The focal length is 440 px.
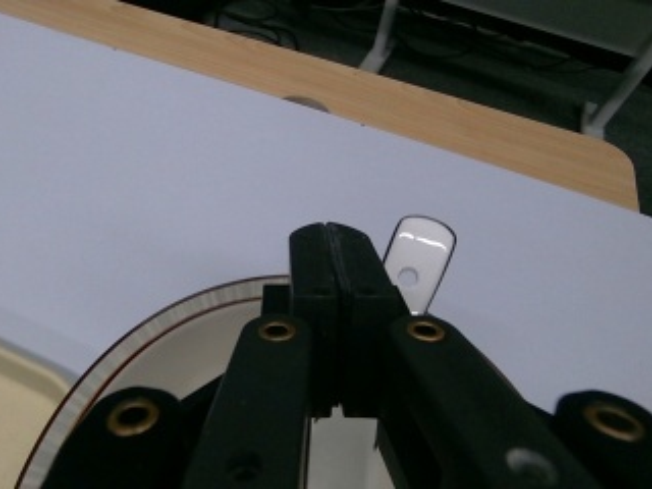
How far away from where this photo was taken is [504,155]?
0.34m

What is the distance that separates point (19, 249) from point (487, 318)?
242mm

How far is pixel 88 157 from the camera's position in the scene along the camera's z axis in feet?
0.84

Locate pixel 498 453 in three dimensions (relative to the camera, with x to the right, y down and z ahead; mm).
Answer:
(19, 23, 50)

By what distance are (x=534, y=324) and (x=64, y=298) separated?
23.3 cm

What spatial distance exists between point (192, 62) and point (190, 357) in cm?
30.8

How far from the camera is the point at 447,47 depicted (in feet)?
5.55

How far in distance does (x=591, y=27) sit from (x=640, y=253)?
1375 millimetres

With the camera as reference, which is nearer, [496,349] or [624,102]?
[496,349]

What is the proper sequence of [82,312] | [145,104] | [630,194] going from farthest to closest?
1. [630,194]
2. [145,104]
3. [82,312]

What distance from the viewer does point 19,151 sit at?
25.0cm

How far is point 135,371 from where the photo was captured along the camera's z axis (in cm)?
11.6

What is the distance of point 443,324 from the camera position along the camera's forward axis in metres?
0.08

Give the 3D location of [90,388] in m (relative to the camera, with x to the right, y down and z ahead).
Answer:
(-0.062, 0.038, 0.111)

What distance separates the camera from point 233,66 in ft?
1.19

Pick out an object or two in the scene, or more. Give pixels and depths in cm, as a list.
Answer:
- saucer [161,331]: 12.4 cm
- white spoon handle [418,261]: 13.5 cm

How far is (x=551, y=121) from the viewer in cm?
150.4

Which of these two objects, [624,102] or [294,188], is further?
[624,102]
